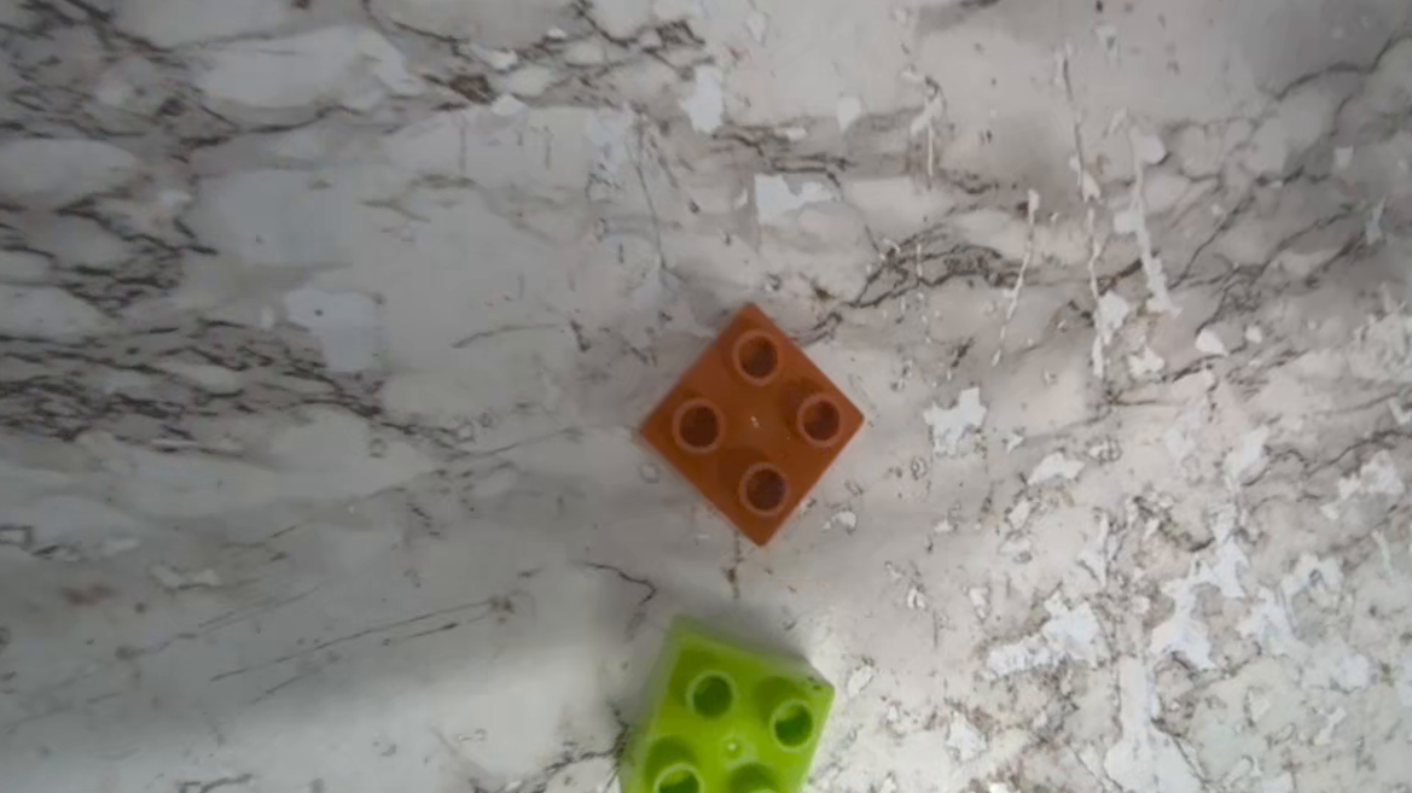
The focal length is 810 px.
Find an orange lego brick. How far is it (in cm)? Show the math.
Location: (756, 423)
Endpoints: (696, 488), (812, 363)
Size in the image = sqrt((812 - 696)**2 + (488 - 363)**2) = 171 px
True size ~ 3.1 cm
Depth = focal length * true size / size in the image = 810 * 3.1 / 171 = 14.7 cm
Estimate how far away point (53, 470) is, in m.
0.14
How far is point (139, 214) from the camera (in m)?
0.14
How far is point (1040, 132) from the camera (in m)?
0.19
